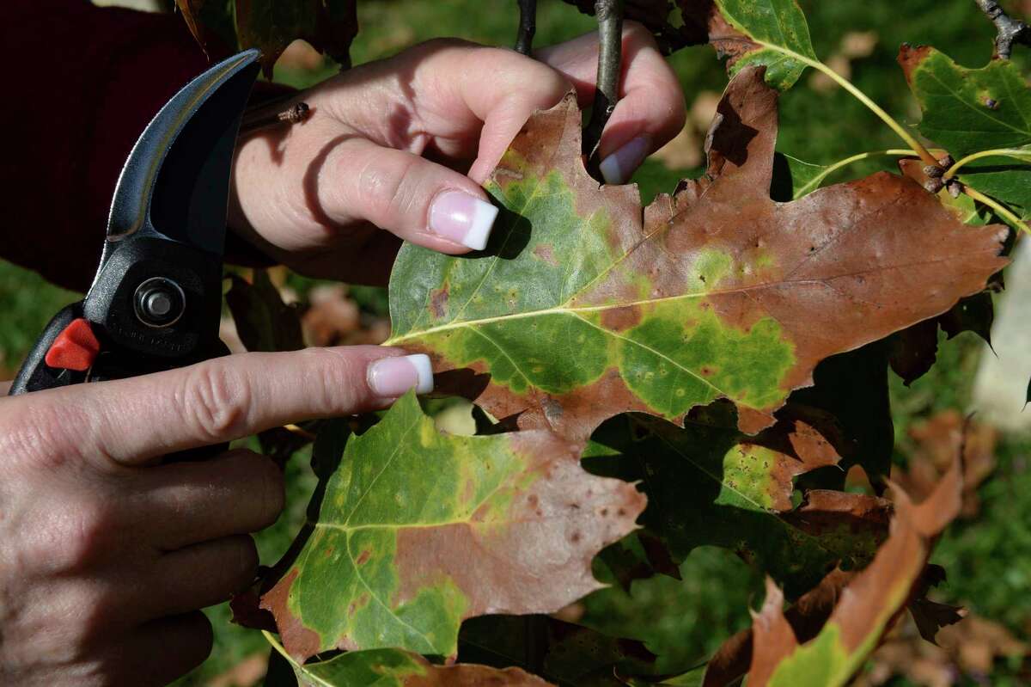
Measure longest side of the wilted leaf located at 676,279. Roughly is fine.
131 millimetres.
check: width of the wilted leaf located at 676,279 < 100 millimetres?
Yes.
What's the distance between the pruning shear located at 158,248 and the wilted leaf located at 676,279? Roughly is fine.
126 millimetres.
